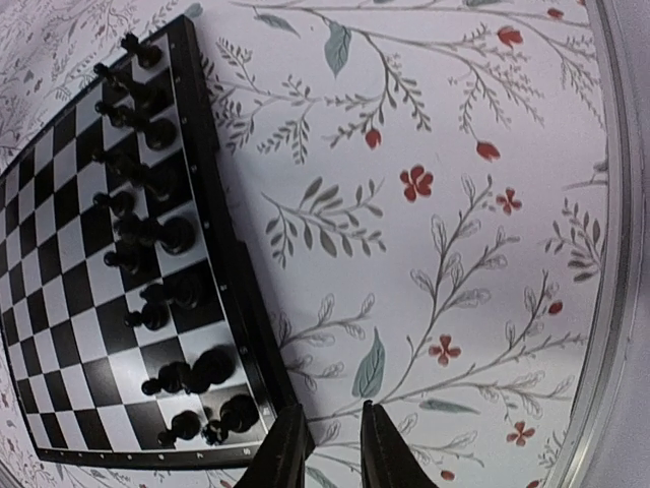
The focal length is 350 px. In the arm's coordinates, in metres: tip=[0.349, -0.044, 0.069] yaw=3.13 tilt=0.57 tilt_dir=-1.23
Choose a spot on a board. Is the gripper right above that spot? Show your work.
Board: at (79, 365)
Spot straight below the gripper: (360, 363)
Error right in the image ≈ -0.185 m
Error up in the image ≈ -0.019 m
Image right, in the arm's axes = (cos(yaw), sin(yaw)) = (cos(3.13), sin(3.13)) = (-1.000, 0.012)
Image up, in the arm's axes = (-sin(yaw), cos(yaw)) = (-0.012, -1.000)
Move = error right * image right + error up * image up = -0.185 * (-1.000, 0.012) + (-0.019) * (-0.012, -1.000) = (0.185, 0.017) m
Target = tip + move = (0.349, -0.044) + (0.185, 0.017) = (0.534, -0.027) m
Distance to move = sqrt(0.185^2 + 0.017^2) = 0.186 m
Lined up (within 0.02 m)? 0.186 >= 0.02, so no
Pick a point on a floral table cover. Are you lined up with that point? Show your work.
Floral table cover: at (413, 160)
Spot straight below the gripper: (360, 363)
Error right in the image ≈ 0.029 m
Error up in the image ≈ 0.095 m
Image right, in the arm's axes = (cos(yaw), sin(yaw)) = (cos(3.13), sin(3.13)) = (-1.000, 0.012)
Image up, in the arm's axes = (-sin(yaw), cos(yaw)) = (-0.012, -1.000)
Move = error right * image right + error up * image up = 0.029 * (-1.000, 0.012) + 0.095 * (-0.012, -1.000) = (-0.030, -0.095) m
Target = tip + move = (0.349, -0.044) + (-0.030, -0.095) = (0.319, -0.139) m
Distance to move = sqrt((-0.030)^2 + (-0.095)^2) = 0.100 m
Lined up (within 0.02 m)? 0.100 >= 0.02, so no
